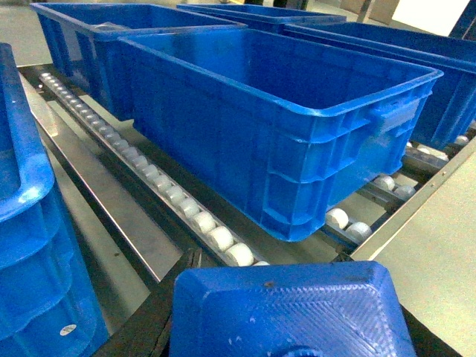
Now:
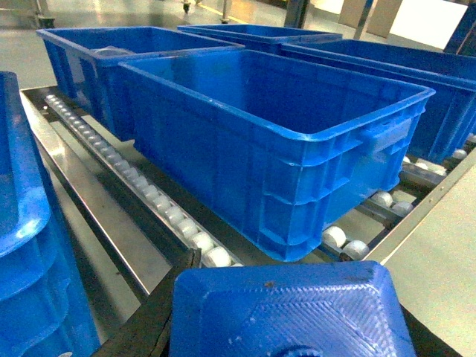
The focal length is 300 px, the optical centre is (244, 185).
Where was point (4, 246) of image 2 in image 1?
[5, 211]
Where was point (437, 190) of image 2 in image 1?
[439, 174]
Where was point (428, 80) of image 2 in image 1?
[435, 63]
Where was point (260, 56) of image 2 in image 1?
[263, 36]
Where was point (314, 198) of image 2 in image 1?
[320, 177]
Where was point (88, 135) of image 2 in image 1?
[85, 114]
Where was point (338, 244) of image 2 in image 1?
[341, 225]
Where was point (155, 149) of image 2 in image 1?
[156, 128]
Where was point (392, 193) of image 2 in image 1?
[394, 176]
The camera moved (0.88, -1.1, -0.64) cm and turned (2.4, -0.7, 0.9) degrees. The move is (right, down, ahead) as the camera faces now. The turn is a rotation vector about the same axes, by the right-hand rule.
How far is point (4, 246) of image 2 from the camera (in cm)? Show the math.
Match in image 1: (5, 211)
Lens distortion: small
Corrected for the turn = (5, 211) rotated by (-2.4, 0.7, -0.9) degrees = (10, 227)
Shift in y = 227 - 246 = -19 px
Pixels from centre = 227 - 185 = 42 px
Depth = (focal length · move down - pixels from centre · move ahead) / shift = (300 · (-1.1) - 42 · (-0.64)) / (-19) = (-330 - (-26.88)) / (-19) = -303.12 / (-19) = 16.0 cm
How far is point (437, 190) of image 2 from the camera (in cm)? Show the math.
Match in image 1: (439, 174)
Lens distortion: small
Corrected for the turn = (439, 174) rotated by (-2.4, 0.7, -0.9) degrees = (444, 183)
Shift in x = 444 - 437 = 7 px, too small to triangulate
Depth by eye ≈ 53.5 cm
